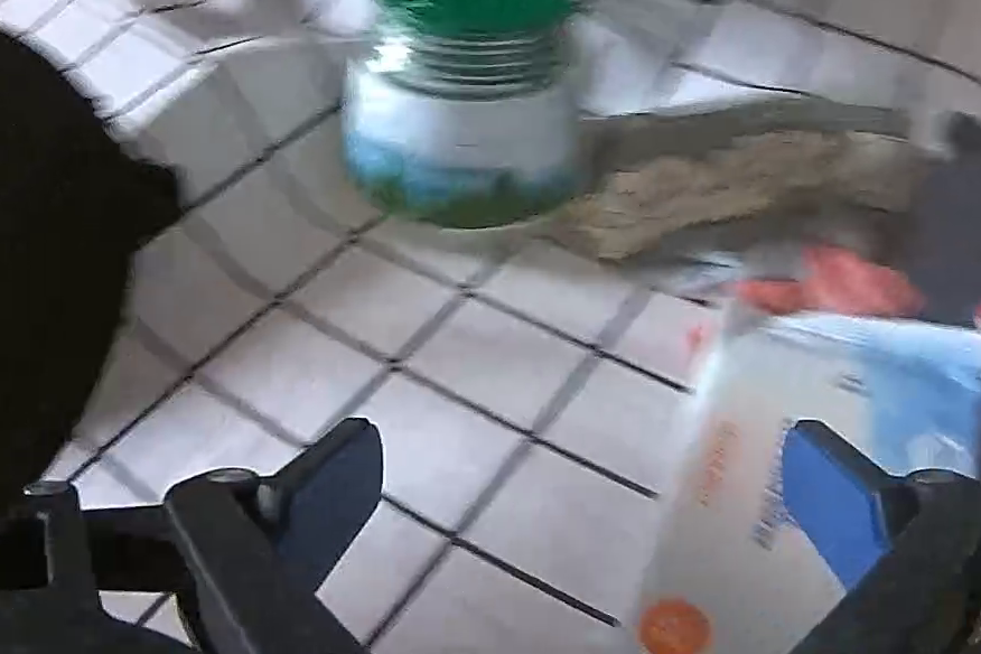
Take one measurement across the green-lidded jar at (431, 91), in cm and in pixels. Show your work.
Real span ≈ 7.5 cm
Endpoints: (346, 91), (573, 91)
Span in the image = 573 - 346 = 227 px
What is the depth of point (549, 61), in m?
0.26
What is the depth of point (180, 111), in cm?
26.8
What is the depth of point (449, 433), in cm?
22.7
